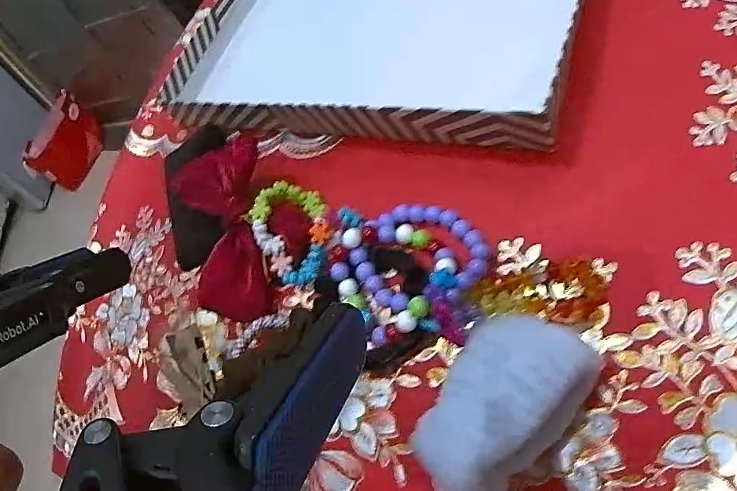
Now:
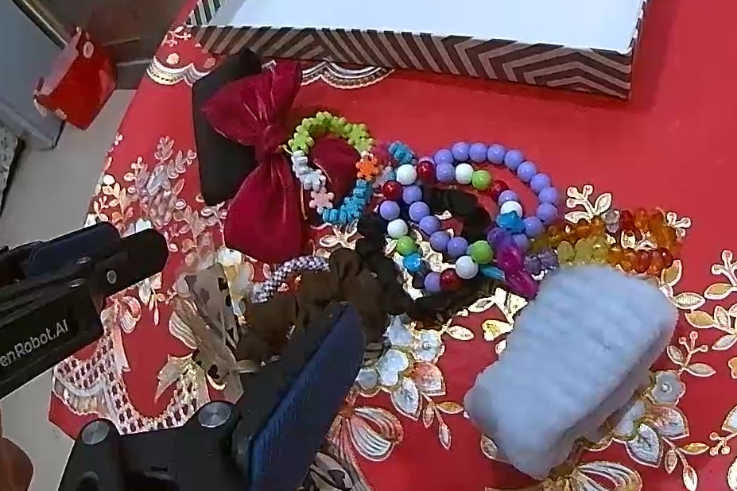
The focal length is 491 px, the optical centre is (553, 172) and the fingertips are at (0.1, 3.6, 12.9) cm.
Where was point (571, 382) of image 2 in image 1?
[496, 423]
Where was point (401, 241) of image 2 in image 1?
[352, 299]
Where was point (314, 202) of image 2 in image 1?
[275, 266]
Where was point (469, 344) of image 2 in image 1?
[416, 390]
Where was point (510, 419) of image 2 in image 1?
[452, 457]
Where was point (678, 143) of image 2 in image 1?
[603, 191]
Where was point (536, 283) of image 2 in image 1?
[465, 334]
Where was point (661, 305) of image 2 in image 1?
[579, 350]
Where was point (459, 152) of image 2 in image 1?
[400, 214]
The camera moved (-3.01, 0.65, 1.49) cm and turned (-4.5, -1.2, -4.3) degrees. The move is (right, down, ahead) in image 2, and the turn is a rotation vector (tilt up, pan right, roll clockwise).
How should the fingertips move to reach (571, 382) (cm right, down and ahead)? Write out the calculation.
In image 1: (496, 423)
Lens distortion: too large to triangulate
Depth ≈ 15.3 cm
Right of the camera ≈ 0.6 cm
Down from the camera ≈ 7.0 cm
Offset = (right, down, depth) - fingertips = (0.6, 7.0, 15.3) - (0.1, 3.6, 12.9) = (0.5, 3.4, 2.4) cm
Would closing now pinch that exact spot? no
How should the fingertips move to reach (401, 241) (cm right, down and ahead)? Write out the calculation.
In image 1: (352, 299)
Lens distortion: too large to triangulate
Depth ≈ 21.2 cm
Right of the camera ≈ -6.8 cm
Down from the camera ≈ 3.1 cm
Offset = (right, down, depth) - fingertips = (-6.8, 3.1, 21.2) - (0.1, 3.6, 12.9) = (-6.9, -0.5, 8.3) cm
Would closing now pinch that exact spot? no
